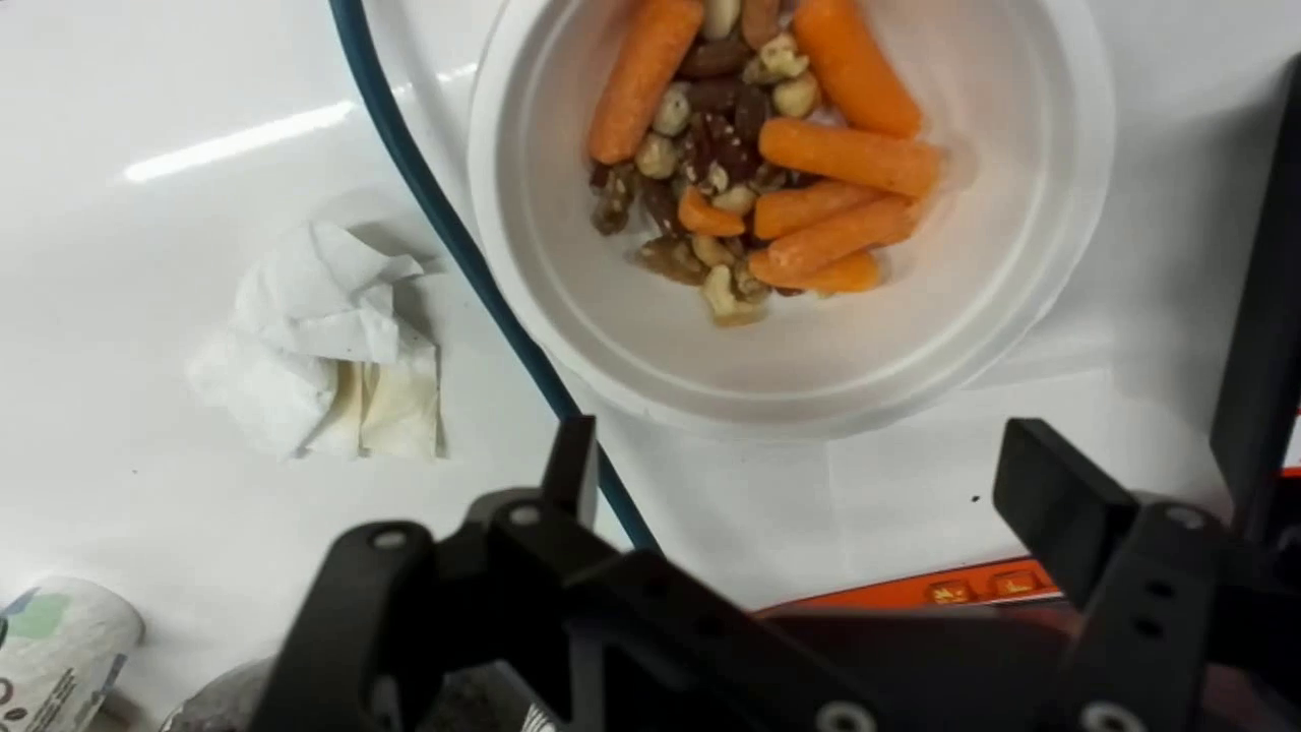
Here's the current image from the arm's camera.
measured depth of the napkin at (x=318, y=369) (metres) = 0.280
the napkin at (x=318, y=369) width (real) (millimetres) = 89
